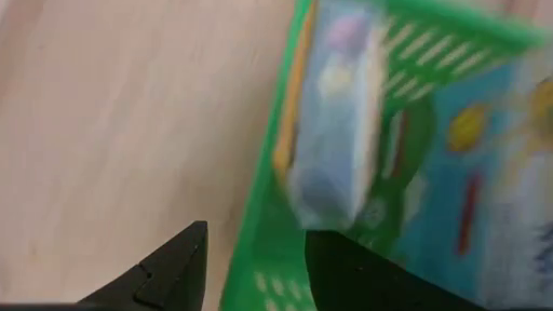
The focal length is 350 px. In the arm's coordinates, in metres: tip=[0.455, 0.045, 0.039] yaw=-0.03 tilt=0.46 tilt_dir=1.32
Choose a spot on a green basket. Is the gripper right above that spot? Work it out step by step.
Green basket: pixel (445, 41)
Spot straight below the gripper: (243, 225)
Gap right in the image ~ 0.059 m
Gap up in the image ~ 0.064 m
Image right, in the arm's axes = (cos(yaw), sin(yaw)) = (cos(-0.03), sin(-0.03)) = (1.000, -0.030)
Image up, in the arm's axes = (-sin(yaw), cos(yaw)) = (0.030, 1.000)
Move = gap right * image right + gap up * image up = 0.059 * (1.000, -0.030) + 0.064 * (0.030, 1.000) = (0.061, 0.062) m
Goal = tip + move = (0.455, 0.045) + (0.061, 0.062) = (0.516, 0.107) m
Length of the move = sqrt(0.061**2 + 0.062**2) = 0.087 m
Lined up (within 0.02 m)? 0.087 >= 0.02, so no
